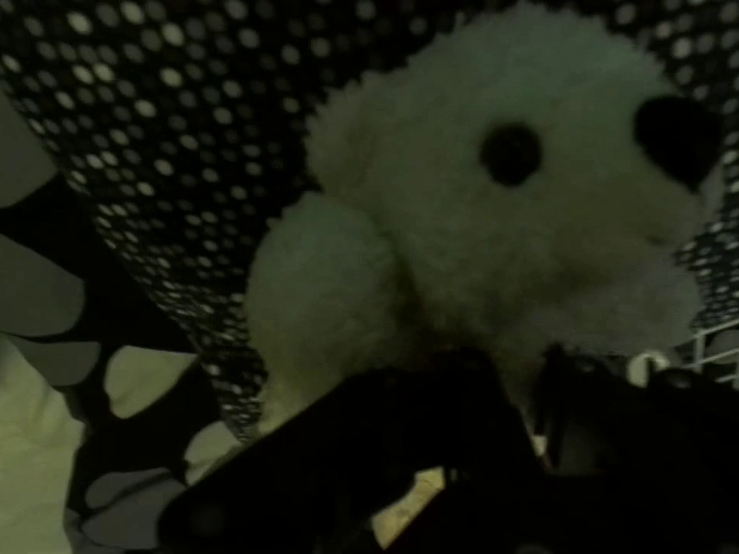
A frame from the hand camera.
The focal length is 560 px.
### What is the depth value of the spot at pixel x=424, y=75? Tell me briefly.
132 mm from the camera.

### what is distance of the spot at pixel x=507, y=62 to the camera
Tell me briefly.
The depth is 127 mm.

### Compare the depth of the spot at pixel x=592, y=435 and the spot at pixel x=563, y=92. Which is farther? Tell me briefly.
The spot at pixel x=563, y=92 is further away.

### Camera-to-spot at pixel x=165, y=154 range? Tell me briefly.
153 mm, roughly.

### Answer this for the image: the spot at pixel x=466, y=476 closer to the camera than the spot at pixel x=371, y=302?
yes

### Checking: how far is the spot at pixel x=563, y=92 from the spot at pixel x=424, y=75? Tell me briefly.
roughly 32 mm

